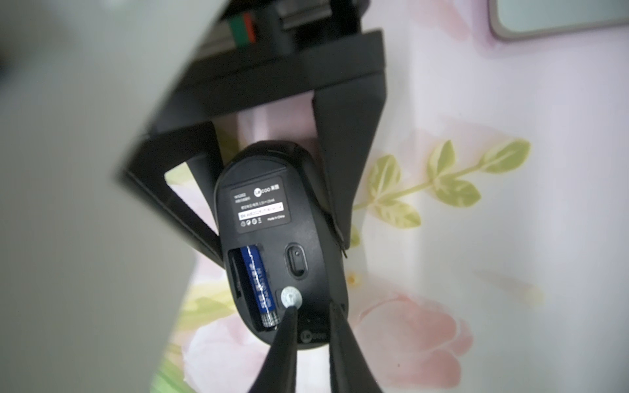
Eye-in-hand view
- measured distance point (311, 225) to point (218, 154) (cm): 6.7
- d(point (440, 52), point (191, 156)) (cm): 13.6
- depth reading for point (440, 52) (cm): 11.6
